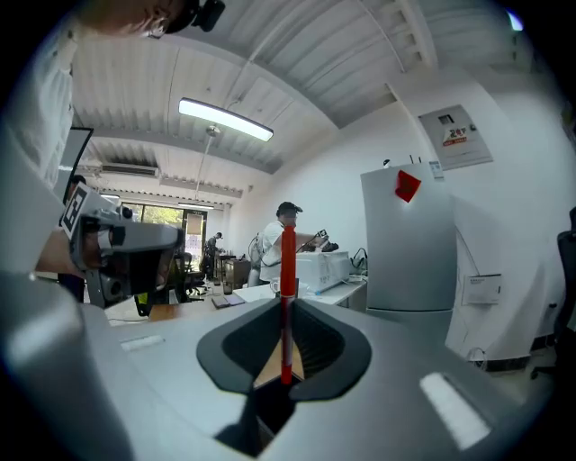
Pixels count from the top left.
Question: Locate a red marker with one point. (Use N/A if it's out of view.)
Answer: [288, 298]

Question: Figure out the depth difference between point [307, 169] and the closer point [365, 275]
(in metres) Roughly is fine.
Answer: About 1.0 meters further away.

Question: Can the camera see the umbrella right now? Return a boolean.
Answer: false

